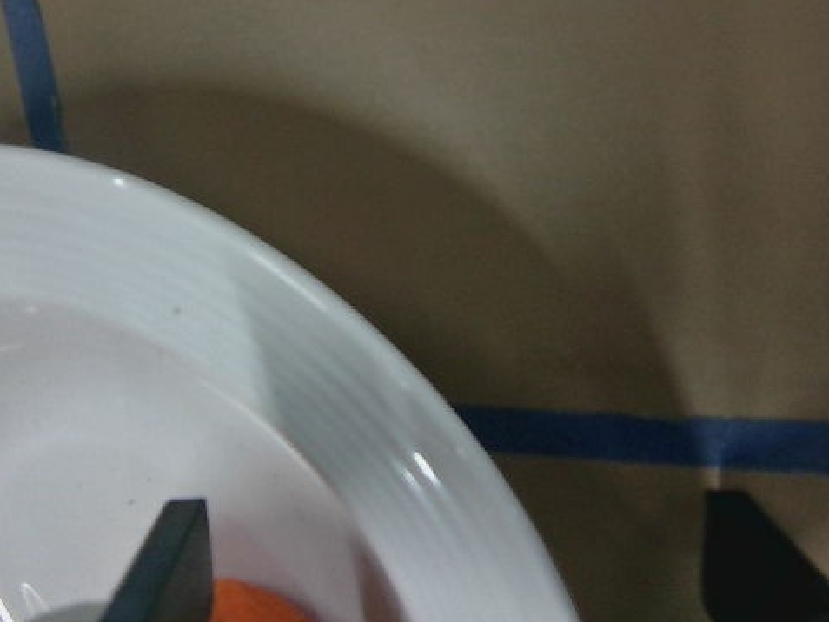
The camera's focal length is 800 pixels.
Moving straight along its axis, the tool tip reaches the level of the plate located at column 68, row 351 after 1.7 cm.
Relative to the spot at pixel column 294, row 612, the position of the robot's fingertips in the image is higher.
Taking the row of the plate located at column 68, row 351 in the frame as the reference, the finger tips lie below it.
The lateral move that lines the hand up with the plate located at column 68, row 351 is 8.2 cm left.
